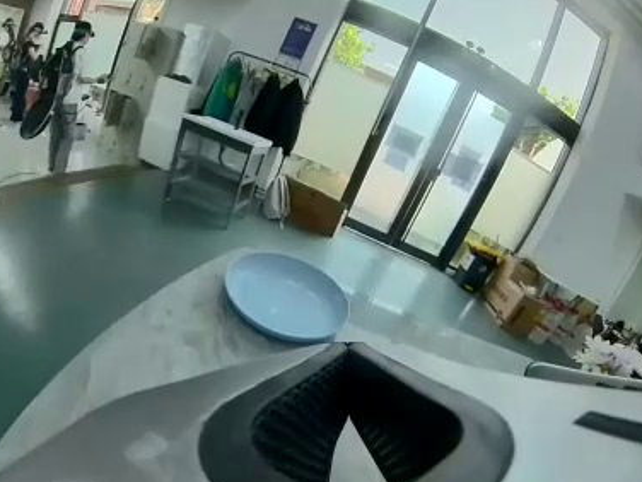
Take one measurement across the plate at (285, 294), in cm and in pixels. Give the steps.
Actual size ≈ 24.6 cm
Edges: (224, 278), (347, 319)
Size in pixels = √((347 - 224)² + (319 - 278)²) = 130 px
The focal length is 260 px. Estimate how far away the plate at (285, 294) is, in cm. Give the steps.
Depth = focal length × actual size / size in pixels = 260 × 24.6 / 130 = 49.2 cm
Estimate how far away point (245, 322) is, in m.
0.376
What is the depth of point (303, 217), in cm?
271.5
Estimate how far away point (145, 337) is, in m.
0.271
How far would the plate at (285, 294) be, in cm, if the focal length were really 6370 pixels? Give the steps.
Depth = focal length × actual size / size in pixels = 6370 × 24.6 / 130 = 1205.4 cm
